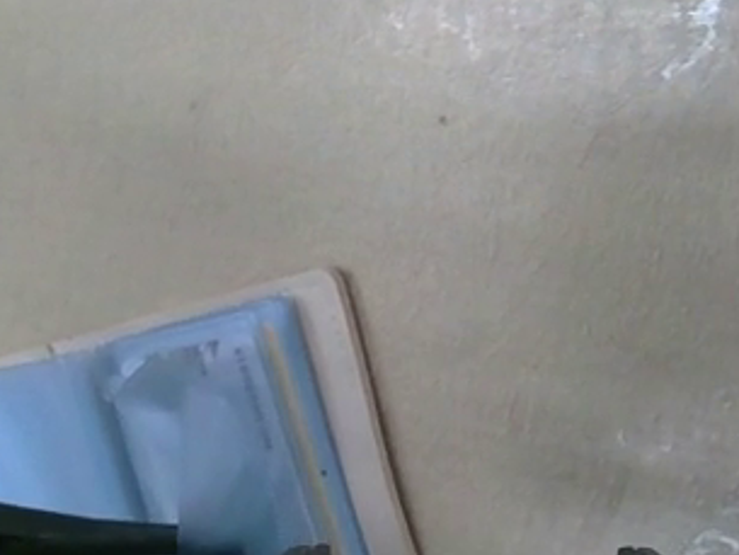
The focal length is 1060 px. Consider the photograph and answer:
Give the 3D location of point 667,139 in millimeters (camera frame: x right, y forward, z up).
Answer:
(55, 191, 25)

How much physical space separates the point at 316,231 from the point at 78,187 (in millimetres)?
78

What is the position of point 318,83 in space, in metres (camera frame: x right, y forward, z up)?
(-0.010, 0.235, 0.041)

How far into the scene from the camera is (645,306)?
0.20 metres

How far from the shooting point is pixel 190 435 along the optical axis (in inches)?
10.60

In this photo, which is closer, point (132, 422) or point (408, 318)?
point (408, 318)

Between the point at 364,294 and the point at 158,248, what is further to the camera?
the point at 158,248

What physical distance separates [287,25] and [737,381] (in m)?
0.12

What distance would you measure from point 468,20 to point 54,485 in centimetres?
18.2

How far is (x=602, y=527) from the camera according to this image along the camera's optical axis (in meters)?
0.21

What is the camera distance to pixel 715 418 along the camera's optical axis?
0.632 ft

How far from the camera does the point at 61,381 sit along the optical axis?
0.981ft

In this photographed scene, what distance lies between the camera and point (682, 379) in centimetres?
19.6

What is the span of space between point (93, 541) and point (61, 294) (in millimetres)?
89

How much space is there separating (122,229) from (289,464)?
7.6 centimetres

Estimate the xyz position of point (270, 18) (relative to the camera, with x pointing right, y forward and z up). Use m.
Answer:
(-0.021, 0.240, 0.056)

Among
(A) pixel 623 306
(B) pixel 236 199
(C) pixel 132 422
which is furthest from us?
(C) pixel 132 422

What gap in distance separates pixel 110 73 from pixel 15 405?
0.10 m

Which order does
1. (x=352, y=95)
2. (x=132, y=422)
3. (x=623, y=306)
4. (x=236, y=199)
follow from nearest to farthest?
(x=623, y=306), (x=352, y=95), (x=236, y=199), (x=132, y=422)

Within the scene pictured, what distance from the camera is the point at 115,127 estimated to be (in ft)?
0.90

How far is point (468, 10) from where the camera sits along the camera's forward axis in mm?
211

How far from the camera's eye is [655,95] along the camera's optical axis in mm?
191

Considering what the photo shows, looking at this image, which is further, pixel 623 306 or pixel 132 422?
pixel 132 422
